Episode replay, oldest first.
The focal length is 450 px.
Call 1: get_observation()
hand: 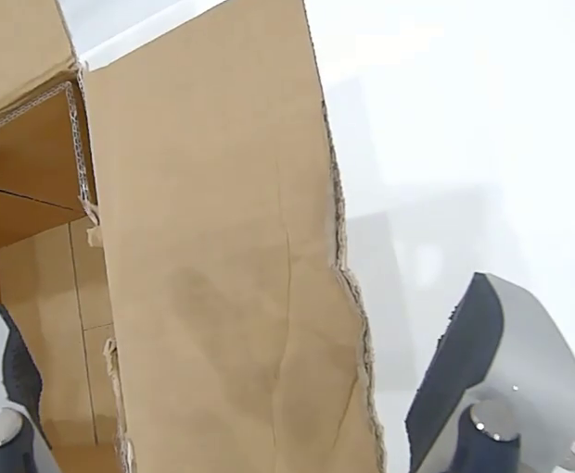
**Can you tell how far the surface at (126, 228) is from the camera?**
Approximately 212 mm.

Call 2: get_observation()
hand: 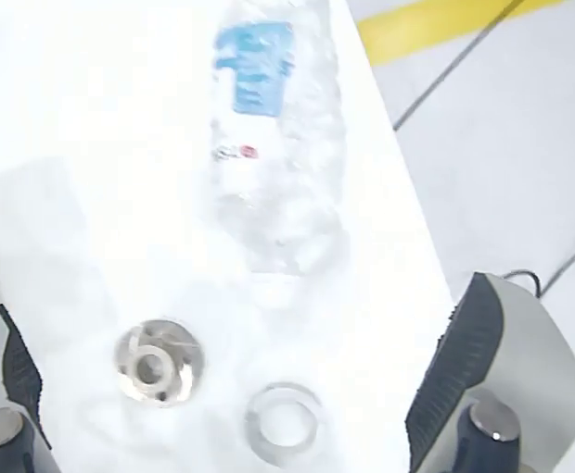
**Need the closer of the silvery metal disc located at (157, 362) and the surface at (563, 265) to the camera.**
The silvery metal disc located at (157, 362).

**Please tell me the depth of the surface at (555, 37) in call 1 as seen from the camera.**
Approximately 305 mm.

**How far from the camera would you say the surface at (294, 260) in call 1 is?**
Approximately 180 mm.

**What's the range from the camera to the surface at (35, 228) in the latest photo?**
Approximately 290 mm.

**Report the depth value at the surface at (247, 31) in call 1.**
Approximately 201 mm.

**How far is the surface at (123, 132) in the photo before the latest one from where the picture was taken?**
Approximately 221 mm.

